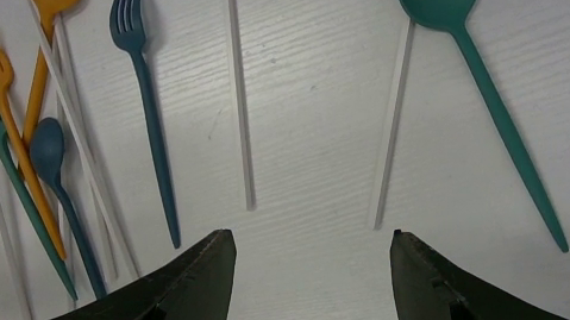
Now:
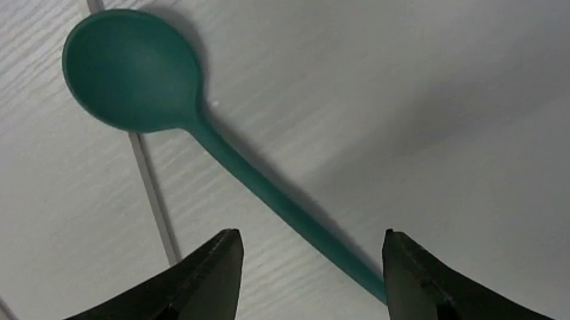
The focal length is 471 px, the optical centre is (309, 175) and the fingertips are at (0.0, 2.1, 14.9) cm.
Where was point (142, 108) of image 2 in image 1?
[432, 8]
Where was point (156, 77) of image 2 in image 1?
out of view
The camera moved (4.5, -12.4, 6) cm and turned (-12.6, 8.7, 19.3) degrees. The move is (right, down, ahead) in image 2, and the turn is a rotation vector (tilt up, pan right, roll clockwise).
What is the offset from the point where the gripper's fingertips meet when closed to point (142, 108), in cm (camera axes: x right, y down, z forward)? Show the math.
In image 1: (432, 8)
Lens distortion: small
Without the rotation = (432, 8) rotated by (12.6, -8.7, -19.3) degrees = (283, -138)
Shift in y = -138 - 108 = -246 px
Pixels from centre = -138 - 175 = -313 px
Depth = (focal length × move down - pixels from centre × move ahead) / shift = (471 × (-12.4) - (-313) × 6) / (-246) = (-5840.4 - (-1878)) / (-246) = -3962.4 / (-246) = 16.1 cm
Right of the camera = (x - centre x) × depth / focal length = (142 - 309) × 16.1 / 471 = -5.7 cm
Down from the camera = (y - centre y) × depth / focal length = (108 - 175) × 16.1 / 471 = -2.3 cm
From the fingertips = (right, down, depth) - fingertips = (-5.7, -2.3, 16.1) - (0.0, 2.1, 14.9) = (-5.7, -4.4, 1.2) cm
If I closed now, would that point be between the fingertips? no
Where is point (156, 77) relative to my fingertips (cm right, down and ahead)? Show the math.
In image 1: out of view, so can't triangulate
Estimated depth ≈ 15.4 cm
Right of the camera = (x - centre x) × depth / focal length = (156 - 309) × 15.4 / 471 = -5.0 cm
Down from the camera = (y - centre y) × depth / focal length = (77 - 175) × 15.4 / 471 = -3.2 cm
From the fingertips = (right, down, depth) - fingertips = (-5.0, -3.2, 15.4) - (0.0, 2.1, 14.9) = (-5.0, -5.3, 0.5) cm
If I closed now, would that point be between the fingertips? no
